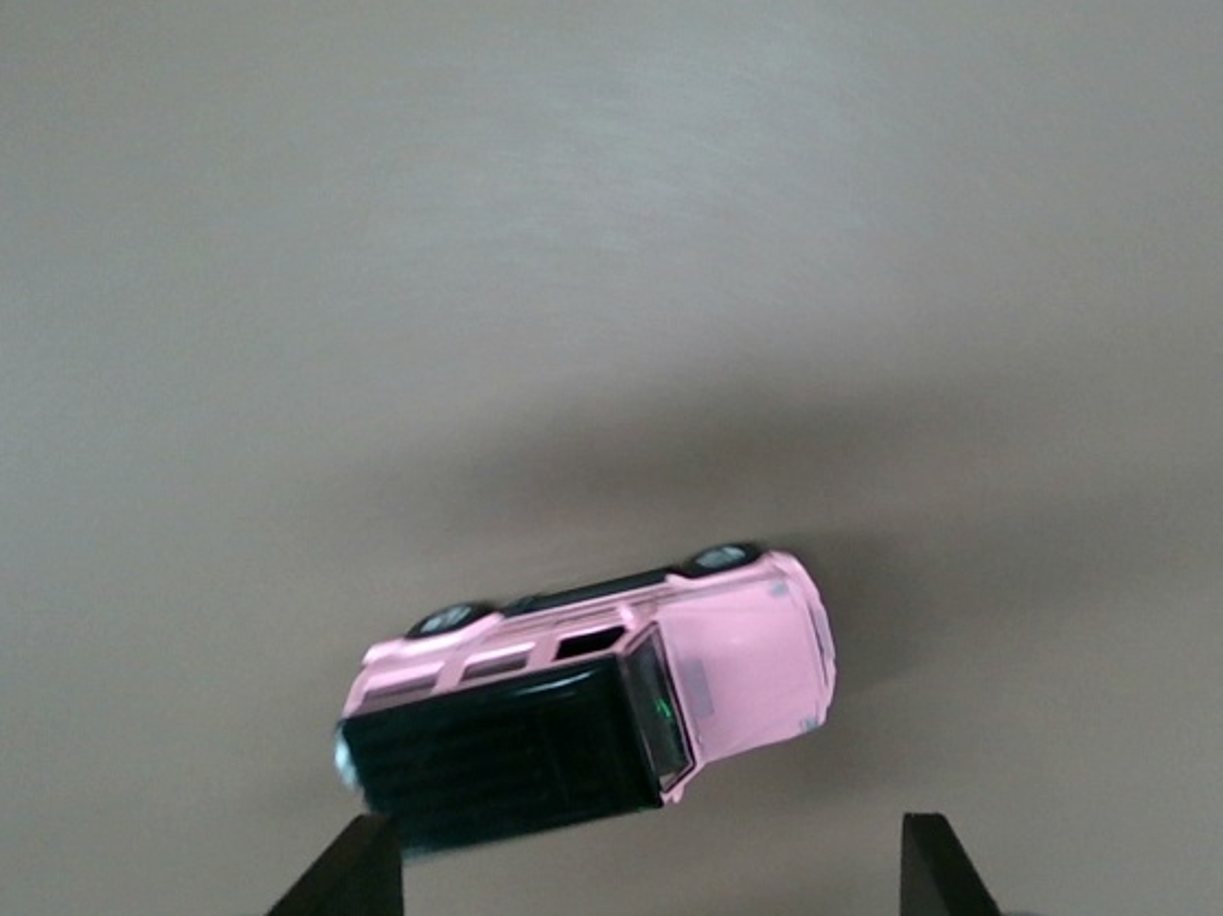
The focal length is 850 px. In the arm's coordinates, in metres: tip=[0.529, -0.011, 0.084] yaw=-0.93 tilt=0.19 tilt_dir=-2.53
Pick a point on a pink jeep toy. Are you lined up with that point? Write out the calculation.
Pink jeep toy: pixel (562, 708)
Spot straight below the gripper: (665, 727)
Offset right in the picture ≈ -0.023 m
Offset up in the picture ≈ 0.010 m
Picture right, in the arm's axes = (cos(yaw), sin(yaw)) = (cos(-0.93), sin(-0.93)) = (0.598, -0.802)
Picture up, in the arm's axes = (-sin(yaw), cos(yaw)) = (0.802, 0.598)
Move = offset right * picture right + offset up * picture up = -0.023 * (0.598, -0.802) + 0.010 * (0.802, 0.598) = (-0.006, 0.024) m
Target = tip + move = (0.529, -0.011) + (-0.006, 0.024) = (0.523, 0.013) m
Length of the move = sqrt((-0.006)^2 + 0.024^2) = 0.025 m
Lined up (within 0.02 m)? 0.025 >= 0.02, so no
